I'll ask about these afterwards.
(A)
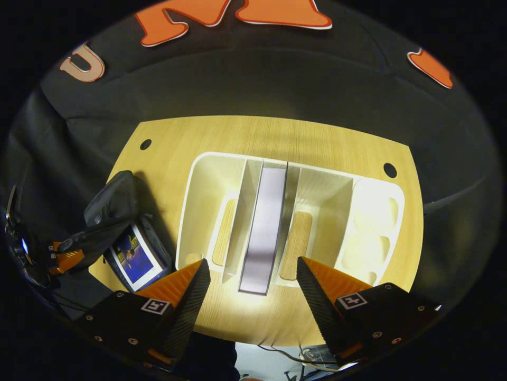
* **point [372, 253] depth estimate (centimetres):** 20
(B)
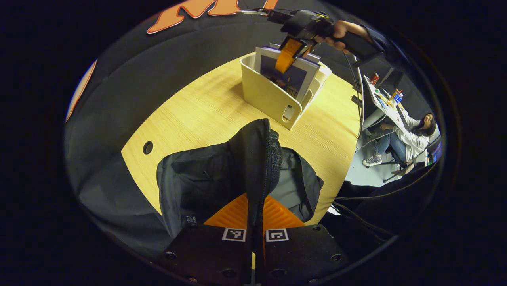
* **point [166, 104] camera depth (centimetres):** 46
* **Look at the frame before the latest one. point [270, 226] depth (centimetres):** 17
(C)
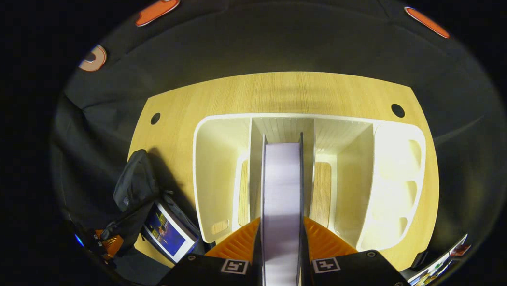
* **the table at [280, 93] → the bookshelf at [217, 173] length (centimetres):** 29
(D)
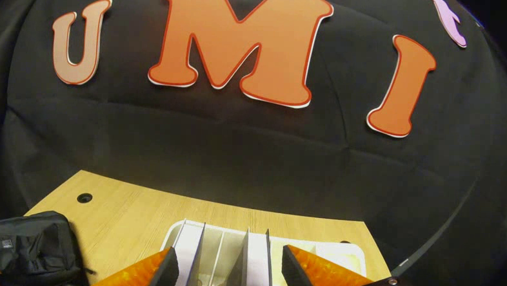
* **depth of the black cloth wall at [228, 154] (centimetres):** 51
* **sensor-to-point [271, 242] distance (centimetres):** 29
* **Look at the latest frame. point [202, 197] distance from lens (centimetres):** 61
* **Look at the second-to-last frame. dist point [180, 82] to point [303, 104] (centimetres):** 44
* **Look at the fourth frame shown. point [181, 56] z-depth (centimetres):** 38
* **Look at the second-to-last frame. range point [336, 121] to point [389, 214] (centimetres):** 17
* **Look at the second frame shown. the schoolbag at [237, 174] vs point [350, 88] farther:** point [350, 88]
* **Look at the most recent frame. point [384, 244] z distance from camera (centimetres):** 66
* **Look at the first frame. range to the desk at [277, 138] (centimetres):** 47
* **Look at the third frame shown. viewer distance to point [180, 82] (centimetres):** 49
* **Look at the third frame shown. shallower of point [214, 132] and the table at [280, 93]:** point [214, 132]
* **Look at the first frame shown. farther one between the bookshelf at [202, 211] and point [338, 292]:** bookshelf at [202, 211]
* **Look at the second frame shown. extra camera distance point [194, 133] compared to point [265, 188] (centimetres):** 30
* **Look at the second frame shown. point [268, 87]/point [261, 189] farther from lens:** point [268, 87]
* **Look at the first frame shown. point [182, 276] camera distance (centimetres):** 10
